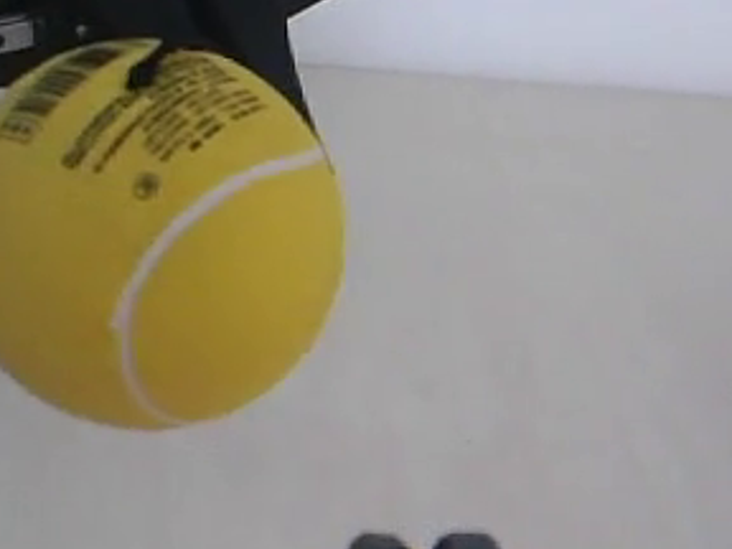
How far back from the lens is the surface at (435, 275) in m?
Approx. 0.657 meters.
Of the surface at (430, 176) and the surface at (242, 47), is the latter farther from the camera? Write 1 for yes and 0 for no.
0
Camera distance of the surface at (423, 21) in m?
Approx. 0.916 meters.
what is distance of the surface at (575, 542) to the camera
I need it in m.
Approx. 0.479 meters.
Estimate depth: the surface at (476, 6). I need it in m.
Approx. 0.913 meters.
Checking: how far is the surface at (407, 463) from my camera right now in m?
Approx. 0.511 meters.
